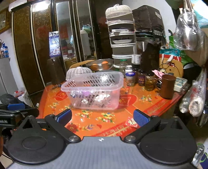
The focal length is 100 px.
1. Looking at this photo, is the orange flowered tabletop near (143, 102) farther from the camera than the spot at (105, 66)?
no
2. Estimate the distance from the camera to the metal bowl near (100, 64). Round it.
106 centimeters
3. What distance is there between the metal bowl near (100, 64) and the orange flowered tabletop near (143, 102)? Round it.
73 centimeters
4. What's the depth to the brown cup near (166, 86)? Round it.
42 centimeters
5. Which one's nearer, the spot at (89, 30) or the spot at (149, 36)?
the spot at (149, 36)
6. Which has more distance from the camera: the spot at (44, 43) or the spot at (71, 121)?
the spot at (44, 43)
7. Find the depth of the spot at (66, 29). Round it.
116 centimeters
